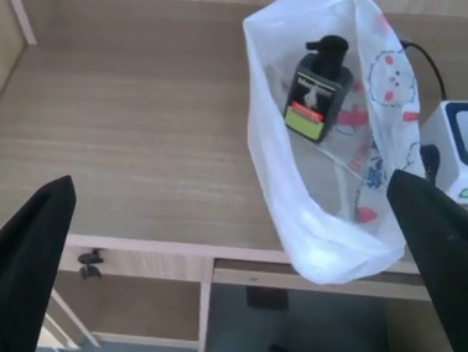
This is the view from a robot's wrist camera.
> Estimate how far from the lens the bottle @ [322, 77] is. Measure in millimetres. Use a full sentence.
The bottle @ [322, 77] appears at a camera distance of 445 mm.
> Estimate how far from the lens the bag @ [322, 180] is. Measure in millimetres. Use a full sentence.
The bag @ [322, 180] appears at a camera distance of 484 mm.
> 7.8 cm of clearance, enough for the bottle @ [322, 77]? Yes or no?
Yes
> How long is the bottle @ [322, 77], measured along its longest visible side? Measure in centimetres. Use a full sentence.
The length of the bottle @ [322, 77] is about 12.6 cm.
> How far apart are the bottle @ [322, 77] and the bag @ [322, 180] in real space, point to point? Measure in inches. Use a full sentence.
A string stretched from the bottle @ [322, 77] to the bag @ [322, 180] would measure 4.6 in.
